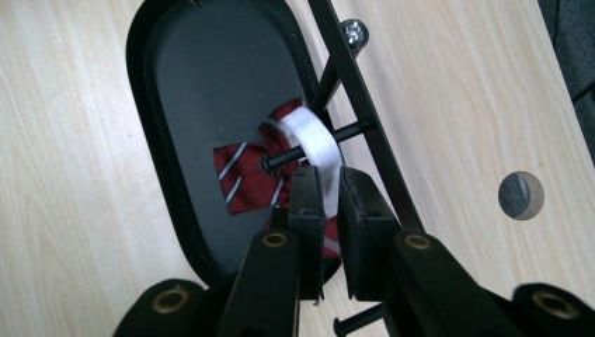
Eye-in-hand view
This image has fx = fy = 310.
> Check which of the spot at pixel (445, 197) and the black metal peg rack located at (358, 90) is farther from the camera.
spot at pixel (445, 197)
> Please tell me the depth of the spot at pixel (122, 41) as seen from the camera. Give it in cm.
28.6
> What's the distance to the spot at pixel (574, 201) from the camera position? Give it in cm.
30.8
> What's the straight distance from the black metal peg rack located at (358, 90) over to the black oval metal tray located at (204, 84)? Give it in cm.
21.8
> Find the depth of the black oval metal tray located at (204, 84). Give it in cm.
28.7
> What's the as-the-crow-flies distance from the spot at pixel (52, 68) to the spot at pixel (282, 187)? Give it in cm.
24.2
